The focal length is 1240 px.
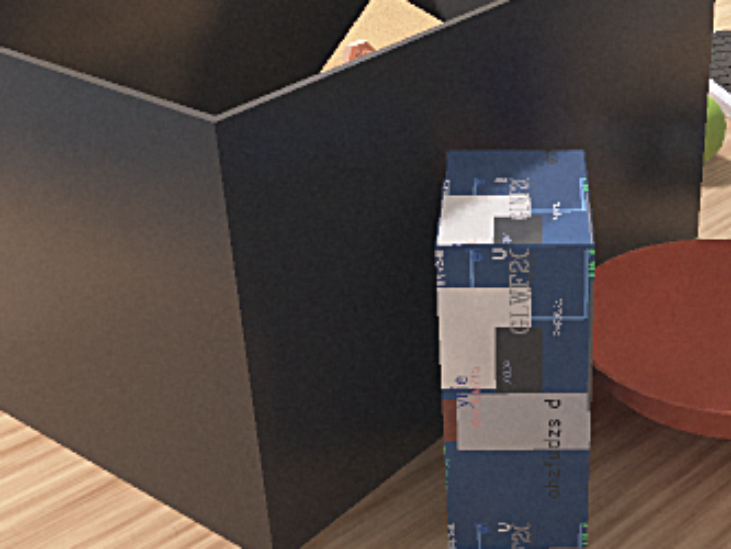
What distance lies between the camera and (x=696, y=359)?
694mm

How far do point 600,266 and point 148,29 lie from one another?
32.8 cm

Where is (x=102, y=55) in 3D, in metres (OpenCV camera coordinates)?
(-0.160, -0.135, 0.794)

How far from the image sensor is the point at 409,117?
558 mm

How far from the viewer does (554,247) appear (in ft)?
1.624

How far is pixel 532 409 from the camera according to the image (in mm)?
535

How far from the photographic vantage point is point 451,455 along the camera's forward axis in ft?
1.812

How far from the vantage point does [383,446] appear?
61.8 cm

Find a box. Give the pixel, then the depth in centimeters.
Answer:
(516, 348), 52.1 centimeters

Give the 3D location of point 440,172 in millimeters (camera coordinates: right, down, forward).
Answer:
(36, -48, 587)

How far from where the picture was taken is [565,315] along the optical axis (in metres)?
0.510

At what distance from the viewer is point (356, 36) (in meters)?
0.794
